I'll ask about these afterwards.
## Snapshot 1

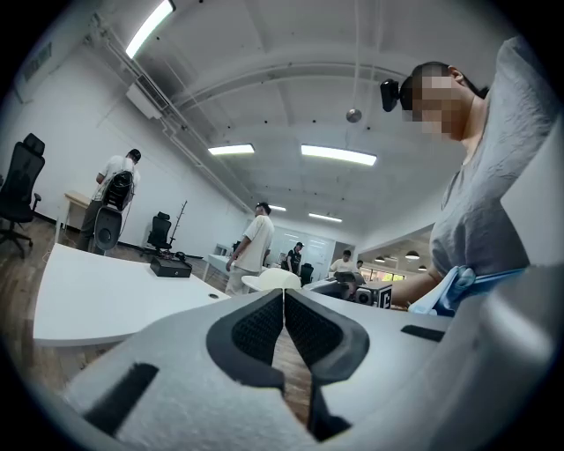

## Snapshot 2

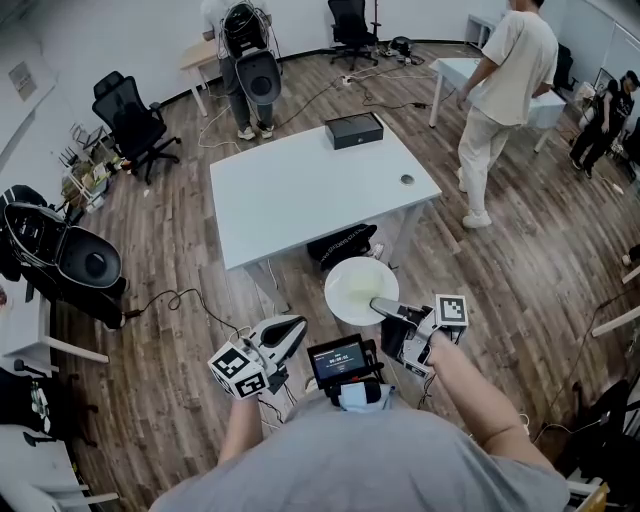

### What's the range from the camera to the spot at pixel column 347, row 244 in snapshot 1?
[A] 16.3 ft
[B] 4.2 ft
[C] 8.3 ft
[A]

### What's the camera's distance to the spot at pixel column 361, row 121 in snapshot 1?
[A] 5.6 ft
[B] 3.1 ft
[A]

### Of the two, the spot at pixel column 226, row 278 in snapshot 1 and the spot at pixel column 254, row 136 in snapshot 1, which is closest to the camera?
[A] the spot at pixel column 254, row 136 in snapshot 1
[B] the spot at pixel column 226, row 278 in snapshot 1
[A]

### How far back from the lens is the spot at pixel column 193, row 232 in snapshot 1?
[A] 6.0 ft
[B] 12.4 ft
[B]

